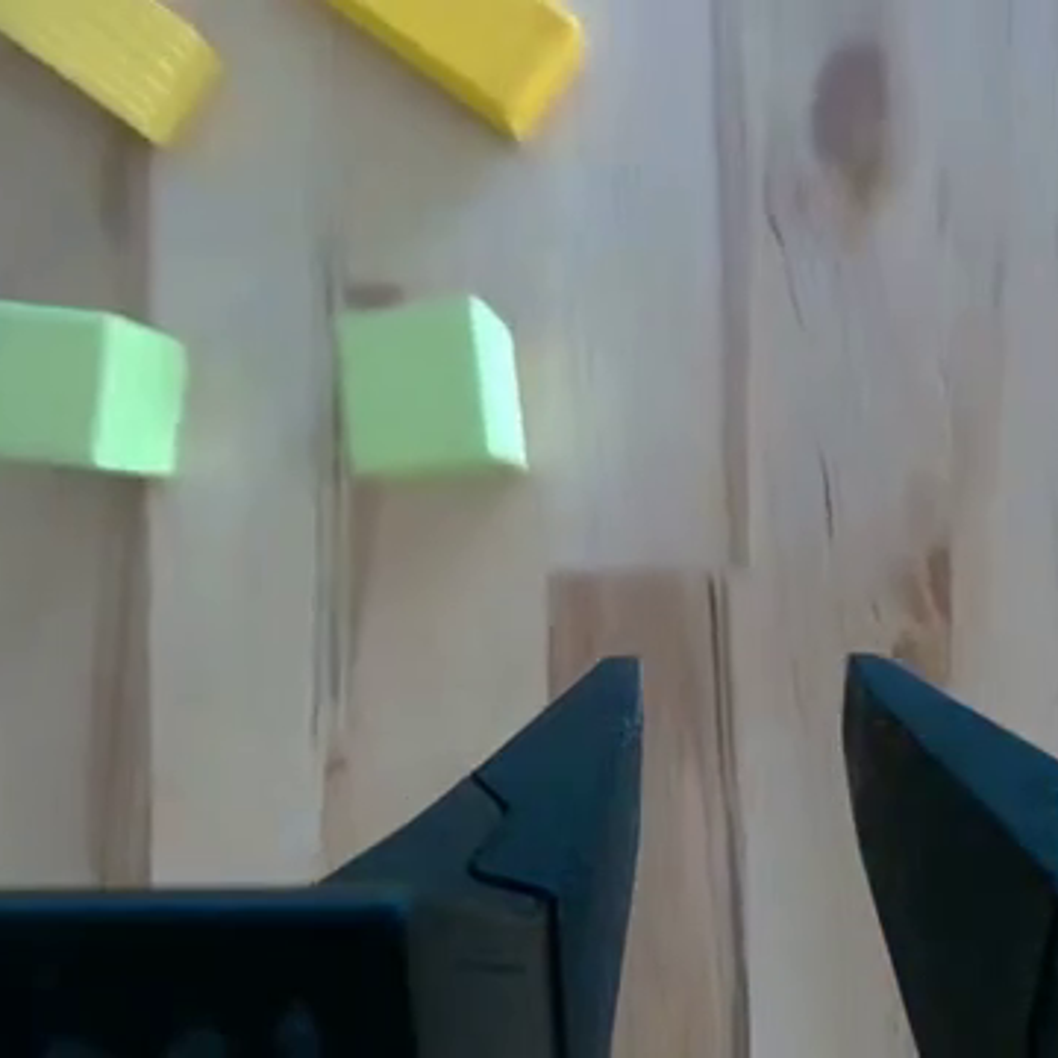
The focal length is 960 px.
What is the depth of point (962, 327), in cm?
20.4
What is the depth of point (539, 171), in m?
0.206
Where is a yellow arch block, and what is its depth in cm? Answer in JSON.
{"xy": [130, 54], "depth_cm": 19.3}
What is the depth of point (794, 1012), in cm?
20.6
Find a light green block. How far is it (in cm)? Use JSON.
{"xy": [66, 377], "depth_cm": 17.9}
